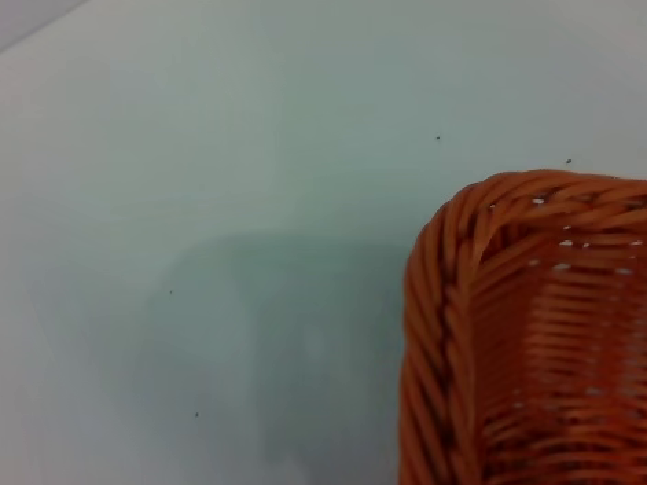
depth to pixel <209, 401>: 267 millimeters.
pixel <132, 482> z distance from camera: 252 millimeters.
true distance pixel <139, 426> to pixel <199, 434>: 20 millimeters.
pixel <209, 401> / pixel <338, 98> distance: 135 millimeters.
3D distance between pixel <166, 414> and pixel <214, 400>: 16 millimeters.
